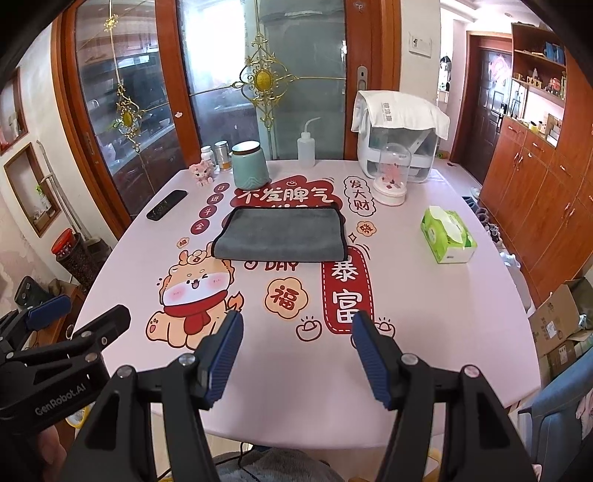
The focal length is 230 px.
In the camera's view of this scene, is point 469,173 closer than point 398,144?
No

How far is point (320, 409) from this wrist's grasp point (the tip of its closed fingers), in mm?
251

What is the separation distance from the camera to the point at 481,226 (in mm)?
536

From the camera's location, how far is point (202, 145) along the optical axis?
32.81 inches

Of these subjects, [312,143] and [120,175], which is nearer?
[312,143]

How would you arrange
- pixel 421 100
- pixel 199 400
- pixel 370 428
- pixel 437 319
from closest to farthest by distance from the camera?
1. pixel 199 400
2. pixel 370 428
3. pixel 437 319
4. pixel 421 100

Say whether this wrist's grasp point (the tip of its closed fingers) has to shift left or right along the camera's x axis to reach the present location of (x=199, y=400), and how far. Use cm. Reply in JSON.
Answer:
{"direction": "left", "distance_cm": 3.5}

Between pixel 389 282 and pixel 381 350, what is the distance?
0.381 m

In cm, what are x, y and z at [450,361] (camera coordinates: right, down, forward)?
(27.3, 19.0, 30.4)

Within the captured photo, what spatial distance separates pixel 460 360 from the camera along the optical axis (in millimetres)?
300

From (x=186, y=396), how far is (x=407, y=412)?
71 millimetres

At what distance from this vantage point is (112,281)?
46.4 centimetres

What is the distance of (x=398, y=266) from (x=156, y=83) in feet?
3.725

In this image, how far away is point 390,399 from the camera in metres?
0.062

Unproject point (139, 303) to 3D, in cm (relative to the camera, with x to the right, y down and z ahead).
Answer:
(-36.0, 11.0, 41.8)

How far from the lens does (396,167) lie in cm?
55.0

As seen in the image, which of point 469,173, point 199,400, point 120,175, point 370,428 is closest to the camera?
point 199,400

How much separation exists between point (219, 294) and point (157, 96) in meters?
0.926

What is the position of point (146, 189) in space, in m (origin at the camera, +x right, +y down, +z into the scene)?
(-0.855, -0.372, 1.038)

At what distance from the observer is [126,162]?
0.901 meters

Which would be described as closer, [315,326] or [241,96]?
[315,326]

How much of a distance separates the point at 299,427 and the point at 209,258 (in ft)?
1.314

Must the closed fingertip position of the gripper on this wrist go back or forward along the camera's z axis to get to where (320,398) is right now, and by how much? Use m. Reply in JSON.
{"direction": "forward", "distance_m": 0.166}

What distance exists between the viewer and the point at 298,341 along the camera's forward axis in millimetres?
363

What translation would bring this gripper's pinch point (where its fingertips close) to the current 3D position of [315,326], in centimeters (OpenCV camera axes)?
(3.0, 8.7, 25.2)

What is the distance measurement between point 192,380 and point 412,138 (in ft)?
2.544

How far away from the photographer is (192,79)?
0.612 m
